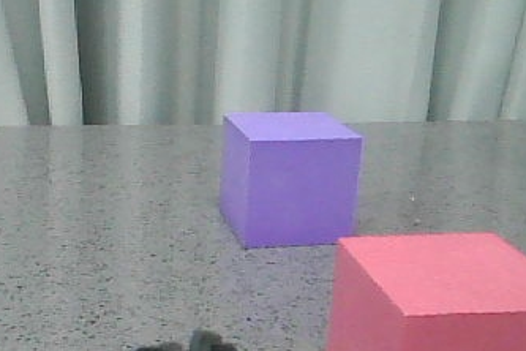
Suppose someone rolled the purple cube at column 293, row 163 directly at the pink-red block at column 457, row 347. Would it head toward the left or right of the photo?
Right.
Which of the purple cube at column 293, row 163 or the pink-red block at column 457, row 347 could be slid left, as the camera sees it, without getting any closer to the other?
The purple cube.
